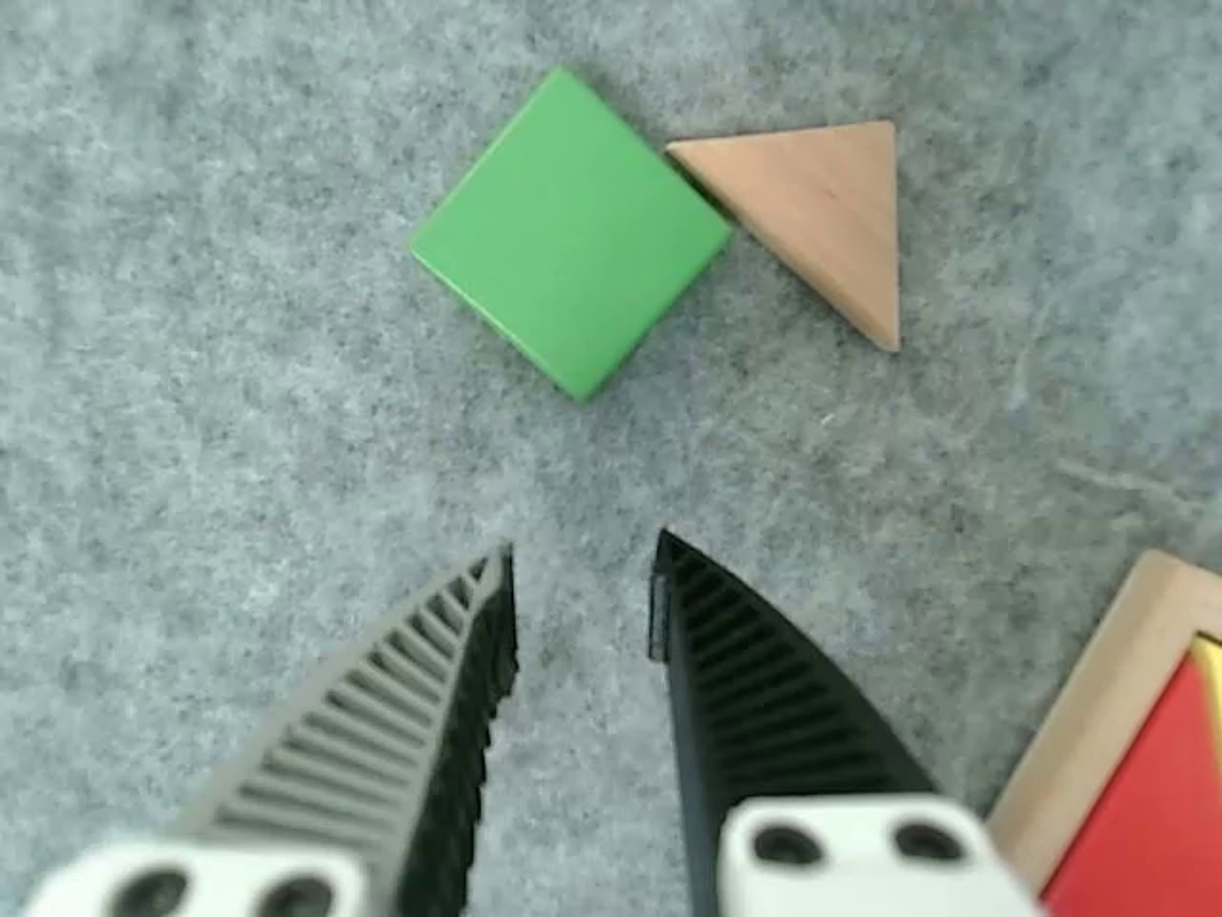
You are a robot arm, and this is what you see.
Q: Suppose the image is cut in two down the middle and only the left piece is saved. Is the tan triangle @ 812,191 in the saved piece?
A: No
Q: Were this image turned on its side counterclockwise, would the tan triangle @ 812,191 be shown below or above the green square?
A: Above
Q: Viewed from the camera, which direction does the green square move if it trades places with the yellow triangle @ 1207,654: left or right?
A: Right
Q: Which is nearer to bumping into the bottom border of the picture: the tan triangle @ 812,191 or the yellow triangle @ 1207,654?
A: The yellow triangle
